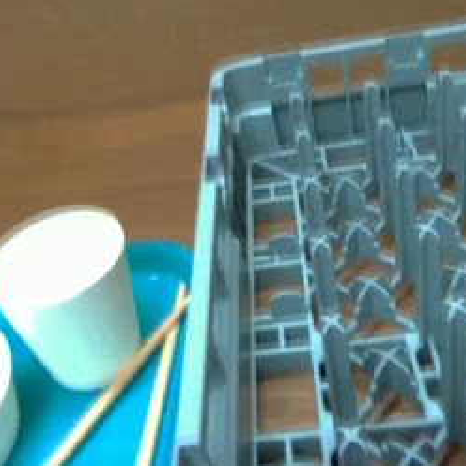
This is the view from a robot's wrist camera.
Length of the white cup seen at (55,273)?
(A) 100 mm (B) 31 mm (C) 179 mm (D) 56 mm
A
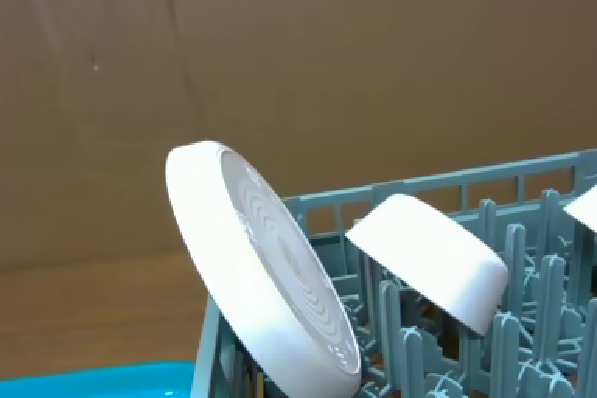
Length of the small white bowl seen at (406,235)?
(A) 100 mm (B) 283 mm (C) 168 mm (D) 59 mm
A
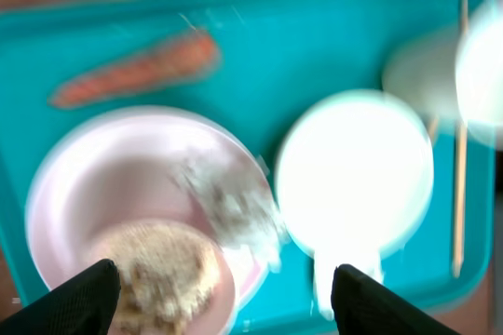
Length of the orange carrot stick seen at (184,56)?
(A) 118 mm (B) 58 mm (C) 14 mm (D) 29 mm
A
